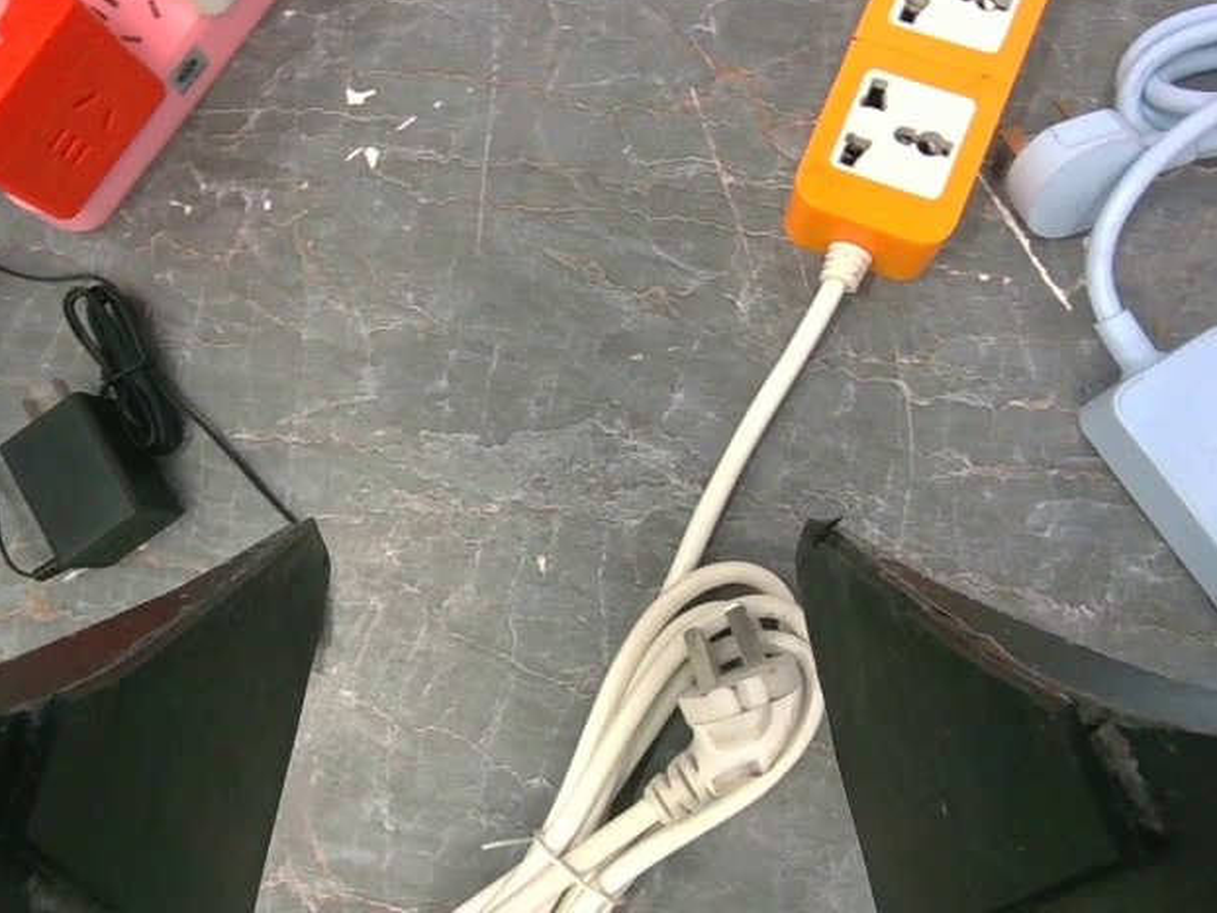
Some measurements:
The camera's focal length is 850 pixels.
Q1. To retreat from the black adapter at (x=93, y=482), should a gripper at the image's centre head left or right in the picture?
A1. Right.

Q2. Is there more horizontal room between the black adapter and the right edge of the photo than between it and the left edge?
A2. Yes.

